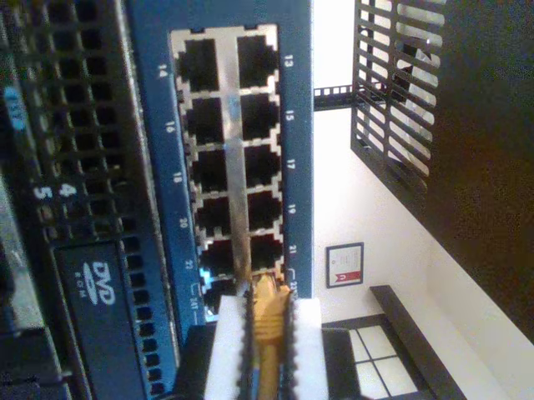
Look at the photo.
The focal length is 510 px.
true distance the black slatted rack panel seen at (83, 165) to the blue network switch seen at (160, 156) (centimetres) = 2.0
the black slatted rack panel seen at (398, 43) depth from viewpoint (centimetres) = 45.4
